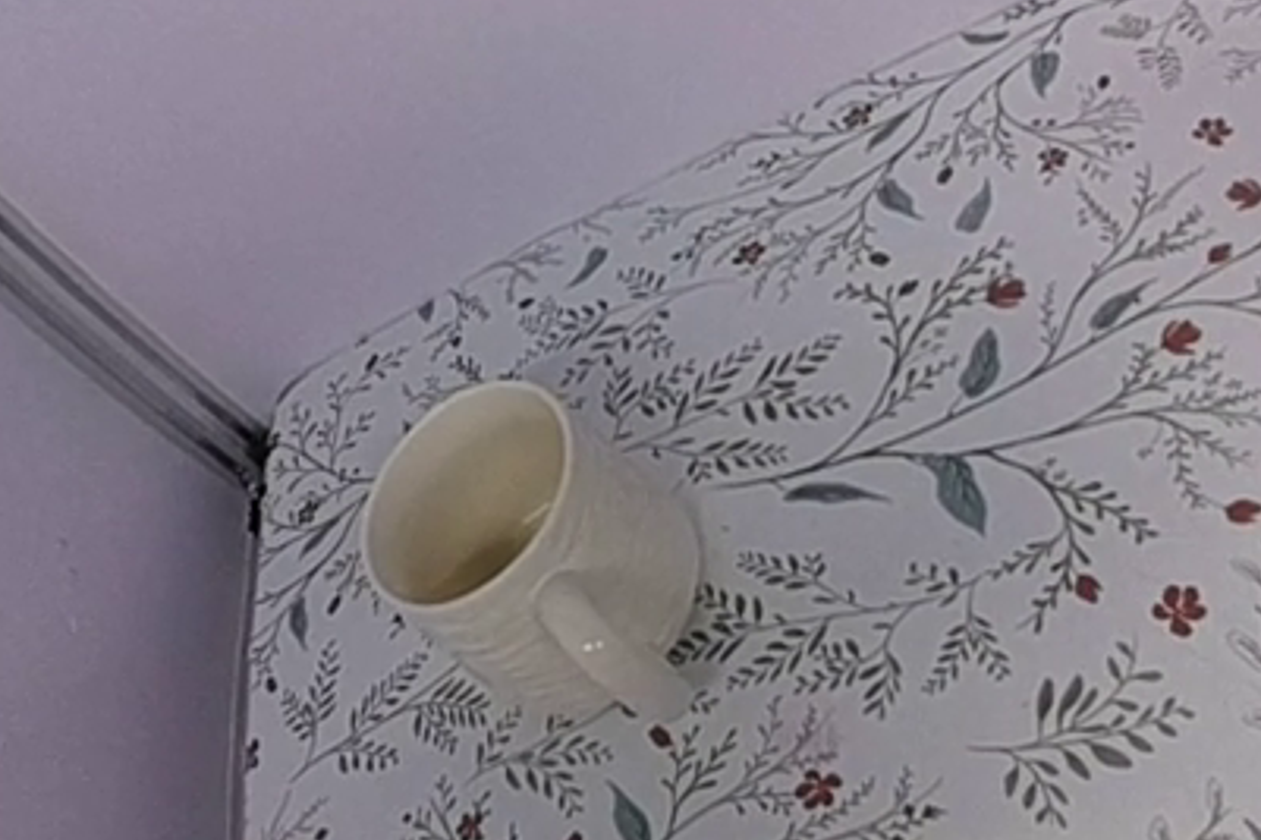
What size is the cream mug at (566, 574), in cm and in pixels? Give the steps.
Actual size ~ 12.3 cm
Opposite edges: (399, 443), (666, 653)
Size in the image = sqrt((666 - 399)**2 + (653 - 443)**2) = 340 px
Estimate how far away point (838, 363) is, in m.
0.43
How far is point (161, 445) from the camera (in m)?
0.56
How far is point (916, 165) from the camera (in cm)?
47.6
